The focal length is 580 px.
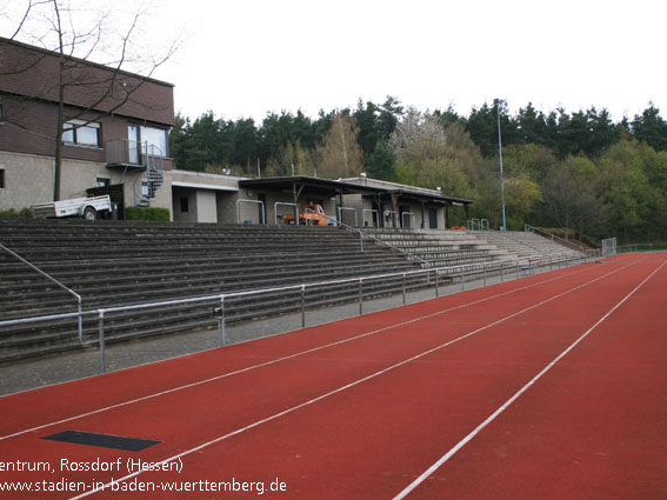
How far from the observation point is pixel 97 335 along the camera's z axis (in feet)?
39.0

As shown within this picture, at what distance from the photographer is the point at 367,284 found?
2192 cm

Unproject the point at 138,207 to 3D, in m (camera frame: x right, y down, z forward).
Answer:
(-8.20, -1.78, 24.04)

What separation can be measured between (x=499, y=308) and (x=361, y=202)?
25.8 m

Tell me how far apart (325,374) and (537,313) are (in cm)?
888

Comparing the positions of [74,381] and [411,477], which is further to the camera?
[74,381]

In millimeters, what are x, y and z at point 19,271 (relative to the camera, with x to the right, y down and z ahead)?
(-7293, 492, 13210)

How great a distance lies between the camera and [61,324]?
1144 cm

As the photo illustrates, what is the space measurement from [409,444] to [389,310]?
12259 millimetres

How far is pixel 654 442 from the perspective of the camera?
16.6 ft

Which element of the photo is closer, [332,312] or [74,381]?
[74,381]

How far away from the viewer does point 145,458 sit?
16.7 feet

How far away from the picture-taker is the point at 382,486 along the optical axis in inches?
168

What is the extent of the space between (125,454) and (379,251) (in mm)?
23890

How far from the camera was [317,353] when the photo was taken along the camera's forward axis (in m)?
10.5

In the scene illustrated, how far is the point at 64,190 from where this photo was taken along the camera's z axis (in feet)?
77.8

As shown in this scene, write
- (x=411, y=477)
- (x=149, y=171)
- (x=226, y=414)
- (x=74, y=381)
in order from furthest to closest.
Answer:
(x=149, y=171)
(x=74, y=381)
(x=226, y=414)
(x=411, y=477)

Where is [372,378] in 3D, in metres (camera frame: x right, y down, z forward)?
(0.55, 1.82, 8.24)

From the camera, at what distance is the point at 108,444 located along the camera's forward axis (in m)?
5.51

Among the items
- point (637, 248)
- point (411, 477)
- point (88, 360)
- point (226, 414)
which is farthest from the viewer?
point (637, 248)

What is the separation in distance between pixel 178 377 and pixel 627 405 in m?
6.08

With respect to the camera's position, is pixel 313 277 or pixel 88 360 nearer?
pixel 88 360

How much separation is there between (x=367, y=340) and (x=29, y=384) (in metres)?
6.19
